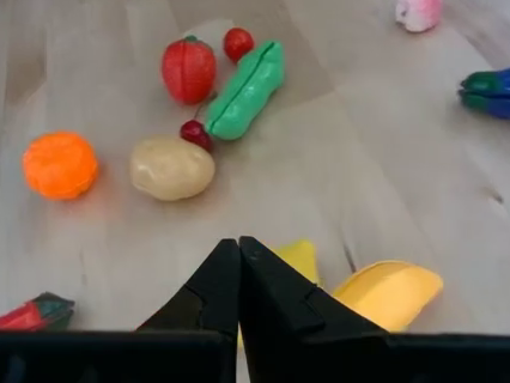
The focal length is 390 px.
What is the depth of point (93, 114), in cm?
33.7
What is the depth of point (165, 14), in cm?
37.7
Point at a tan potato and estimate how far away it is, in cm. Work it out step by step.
Pixel: (170, 163)
Opposite edges: (133, 150), (205, 186)
Size in pixels = √((205 − 133)² + (186 − 150)²) = 80 px
Physical size ≈ 5.3 cm
Distance from the camera = focal length × physical size / size in pixels = 390 × 5.3 / 80 = 25.8 cm
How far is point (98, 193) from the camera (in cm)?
29.2
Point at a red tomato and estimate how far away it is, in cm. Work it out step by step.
Pixel: (237, 42)
Opposite edges: (226, 53), (247, 32)
Size in pixels = √((247 − 226)² + (53 − 32)²) = 30 px
Physical size ≈ 2.3 cm
Distance from the camera = focal length × physical size / size in pixels = 390 × 2.3 / 30 = 29.9 cm
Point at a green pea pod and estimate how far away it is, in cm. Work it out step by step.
Pixel: (255, 80)
Opposite edges: (231, 78), (265, 102)
Size in pixels = √((265 − 231)² + (102 − 78)²) = 42 px
Physical size ≈ 2.9 cm
Distance from the camera = focal length × physical size / size in pixels = 390 × 2.9 / 42 = 26.9 cm
